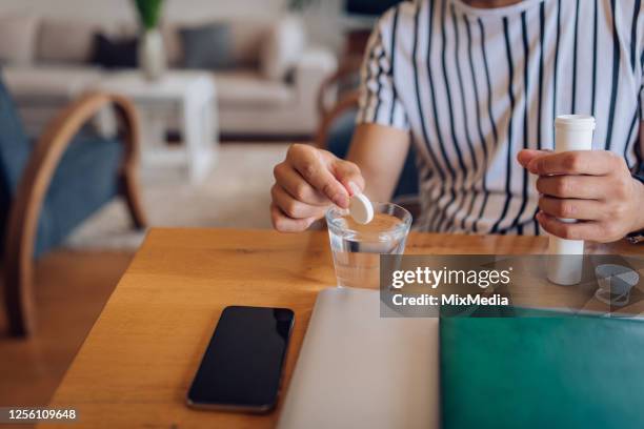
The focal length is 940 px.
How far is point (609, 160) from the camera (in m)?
0.869
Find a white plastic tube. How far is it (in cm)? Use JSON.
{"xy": [561, 247], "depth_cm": 88.7}
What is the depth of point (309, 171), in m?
0.951
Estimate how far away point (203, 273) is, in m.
0.946
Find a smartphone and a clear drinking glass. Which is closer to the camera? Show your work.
Smartphone: at (243, 361), depth ≈ 79.7 cm
Clear drinking glass: at (365, 243), depth ≈ 89.6 cm
Compare the depths: 79.7 < 89.6
Closer to the camera: smartphone
